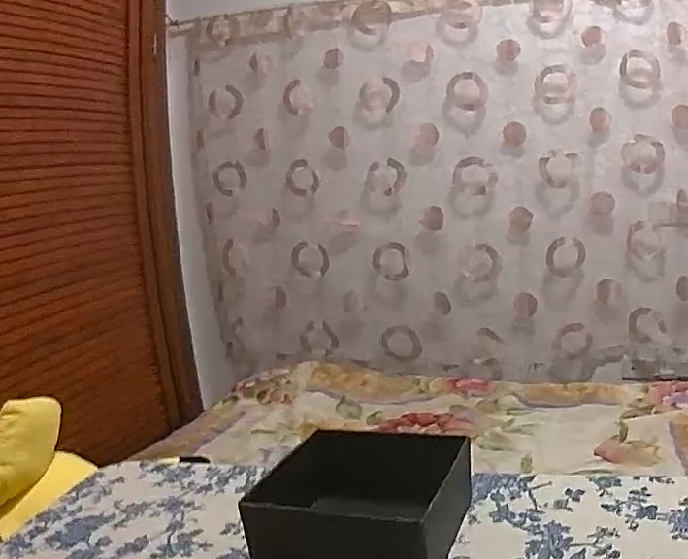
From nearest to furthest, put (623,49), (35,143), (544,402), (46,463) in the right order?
(46,463)
(35,143)
(544,402)
(623,49)

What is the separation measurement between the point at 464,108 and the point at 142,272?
130.1 cm

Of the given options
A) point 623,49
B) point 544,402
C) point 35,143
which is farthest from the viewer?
point 623,49

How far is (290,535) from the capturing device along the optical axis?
35.3 cm

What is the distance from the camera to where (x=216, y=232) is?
98.17 inches

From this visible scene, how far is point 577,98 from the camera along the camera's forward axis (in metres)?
2.004

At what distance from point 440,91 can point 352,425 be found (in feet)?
4.442

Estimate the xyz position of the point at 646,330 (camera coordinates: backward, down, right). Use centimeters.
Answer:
(-201.0, 14.8, 110.9)

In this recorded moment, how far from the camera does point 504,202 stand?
213.5 cm

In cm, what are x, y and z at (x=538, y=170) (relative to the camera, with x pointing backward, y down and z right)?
(-208.4, -42.1, 68.0)

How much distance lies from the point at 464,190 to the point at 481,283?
35.6 cm

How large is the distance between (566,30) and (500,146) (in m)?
0.522

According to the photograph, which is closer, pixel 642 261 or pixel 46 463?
pixel 46 463

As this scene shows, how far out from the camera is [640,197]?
6.453 feet

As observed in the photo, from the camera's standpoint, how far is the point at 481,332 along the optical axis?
2215 mm

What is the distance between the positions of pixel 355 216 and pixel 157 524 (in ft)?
6.269

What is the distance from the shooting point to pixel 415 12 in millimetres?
2141

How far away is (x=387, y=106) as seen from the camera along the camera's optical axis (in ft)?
7.280

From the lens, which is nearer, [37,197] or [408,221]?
[37,197]

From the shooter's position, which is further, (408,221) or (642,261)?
(408,221)

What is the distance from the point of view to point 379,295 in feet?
7.607

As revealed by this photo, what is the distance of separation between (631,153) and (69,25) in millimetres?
1805

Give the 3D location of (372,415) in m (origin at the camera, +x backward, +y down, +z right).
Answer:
(-1.409, 0.326, 0.066)
